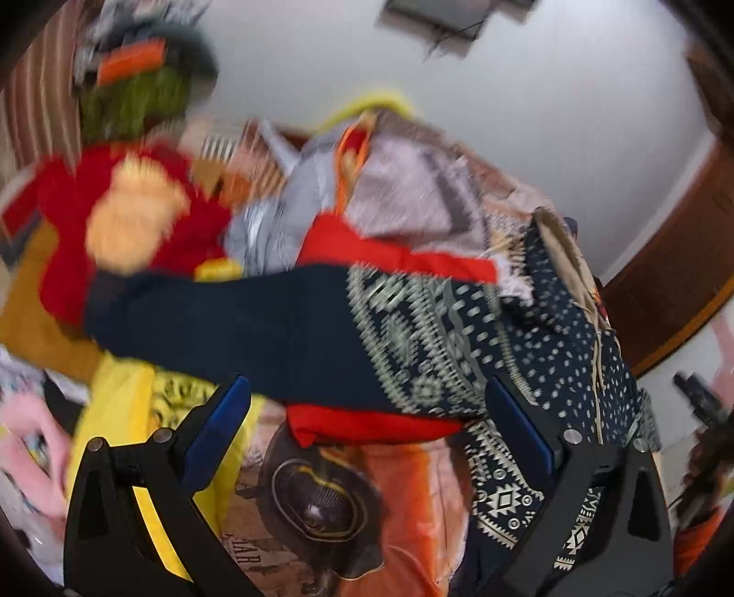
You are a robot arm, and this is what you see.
the point at (325, 243) z-depth:
0.292 metres
the point at (383, 76) z-depth:
0.953 metres
the point at (152, 388) z-depth:
0.169 metres
the point at (531, 313) z-depth:
0.332 metres
the point at (146, 251) z-depth:
0.236 metres
